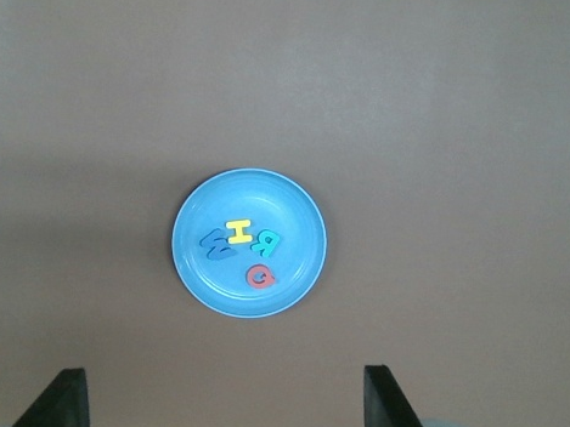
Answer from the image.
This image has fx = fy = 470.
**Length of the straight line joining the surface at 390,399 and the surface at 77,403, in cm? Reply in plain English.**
Measured point to point, the surface at 390,399 and the surface at 77,403 are 9.1 cm apart.

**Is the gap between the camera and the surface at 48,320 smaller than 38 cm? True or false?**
false

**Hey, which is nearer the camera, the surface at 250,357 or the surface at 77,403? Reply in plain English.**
Checking the surface at 250,357 against the surface at 77,403, the one with less depth is the surface at 77,403.

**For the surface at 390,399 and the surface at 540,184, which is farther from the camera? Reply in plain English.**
Of the surface at 390,399 and the surface at 540,184, the more remote from the camera is the surface at 540,184.

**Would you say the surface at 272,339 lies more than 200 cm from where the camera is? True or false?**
false

